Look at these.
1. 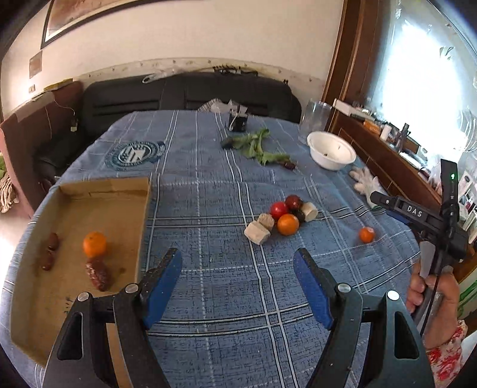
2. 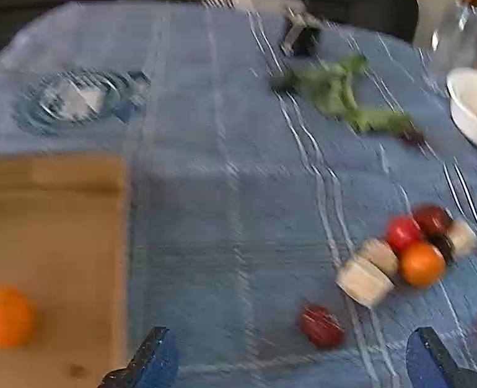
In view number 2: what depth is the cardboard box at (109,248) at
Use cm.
25.3 cm

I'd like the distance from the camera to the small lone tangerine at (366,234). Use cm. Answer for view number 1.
27.4 cm

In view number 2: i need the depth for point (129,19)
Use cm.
55.8 cm

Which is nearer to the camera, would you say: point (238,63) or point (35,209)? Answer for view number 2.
Point (35,209)

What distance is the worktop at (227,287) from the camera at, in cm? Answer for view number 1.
19.9 cm

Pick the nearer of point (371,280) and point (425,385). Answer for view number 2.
Point (425,385)

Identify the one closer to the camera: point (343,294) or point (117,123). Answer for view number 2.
Point (343,294)

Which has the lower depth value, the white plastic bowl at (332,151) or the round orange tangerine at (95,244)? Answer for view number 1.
The round orange tangerine

